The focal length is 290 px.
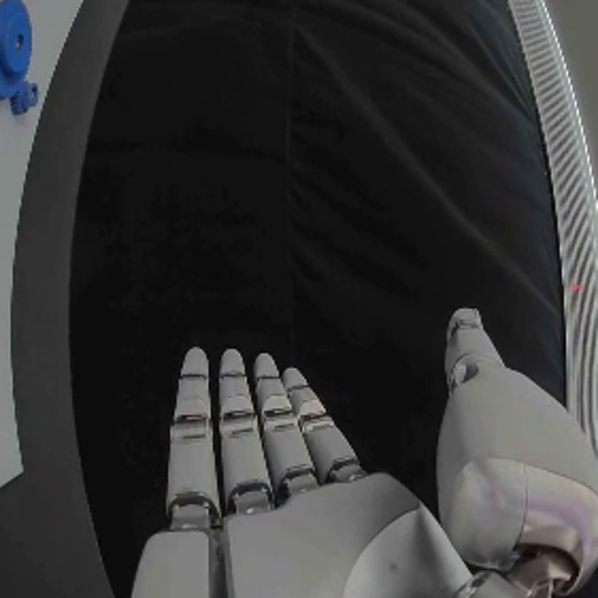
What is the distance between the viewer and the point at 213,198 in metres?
0.581

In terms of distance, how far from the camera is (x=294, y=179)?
0.632 m

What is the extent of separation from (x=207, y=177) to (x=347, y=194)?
0.320 m

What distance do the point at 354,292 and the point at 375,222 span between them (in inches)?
6.10

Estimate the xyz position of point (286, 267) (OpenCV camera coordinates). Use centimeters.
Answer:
(-2.7, -5.4, 60.9)

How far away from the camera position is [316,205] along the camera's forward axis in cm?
64.0

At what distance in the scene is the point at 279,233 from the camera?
61.3cm

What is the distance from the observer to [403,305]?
669 millimetres

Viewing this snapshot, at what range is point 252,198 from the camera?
0.604 m

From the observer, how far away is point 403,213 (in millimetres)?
698

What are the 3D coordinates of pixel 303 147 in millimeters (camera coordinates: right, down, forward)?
(1, -283, 645)

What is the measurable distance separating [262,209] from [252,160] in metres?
0.094

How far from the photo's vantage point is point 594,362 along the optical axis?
730 mm

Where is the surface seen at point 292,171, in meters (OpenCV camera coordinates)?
(-0.020, -0.231, 0.633)

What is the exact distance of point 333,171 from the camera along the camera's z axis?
659mm

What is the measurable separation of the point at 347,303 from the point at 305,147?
30.9 cm
